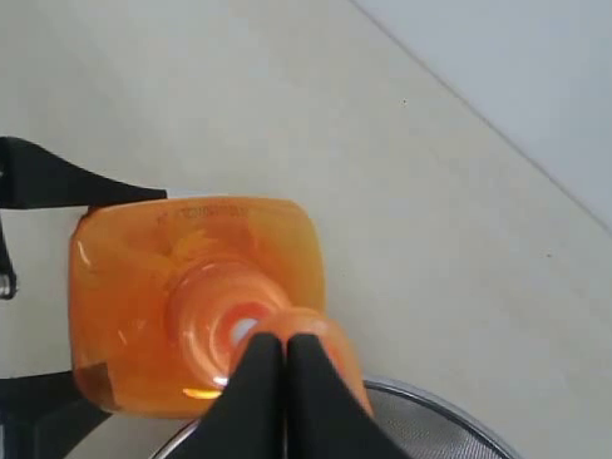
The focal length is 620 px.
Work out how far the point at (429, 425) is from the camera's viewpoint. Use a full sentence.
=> Looking through the camera, the point at (429, 425) is about 29.0 cm away.
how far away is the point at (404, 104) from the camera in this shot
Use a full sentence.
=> From the look of it, the point at (404, 104) is 50.2 cm from the camera.
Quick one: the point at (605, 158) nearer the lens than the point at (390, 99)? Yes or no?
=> Yes
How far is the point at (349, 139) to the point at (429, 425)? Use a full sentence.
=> The real-world distance between the point at (349, 139) and the point at (429, 425) is approximately 24.9 cm.
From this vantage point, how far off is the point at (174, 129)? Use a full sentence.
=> The camera sees the point at (174, 129) at a depth of 47.8 cm.
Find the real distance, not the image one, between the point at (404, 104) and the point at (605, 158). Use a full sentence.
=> The estimated distance from the point at (605, 158) to the point at (404, 104) is 15.4 cm.
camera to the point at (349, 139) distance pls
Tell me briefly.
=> The depth of the point at (349, 139) is 48.0 cm.
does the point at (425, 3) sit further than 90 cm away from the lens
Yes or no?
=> No
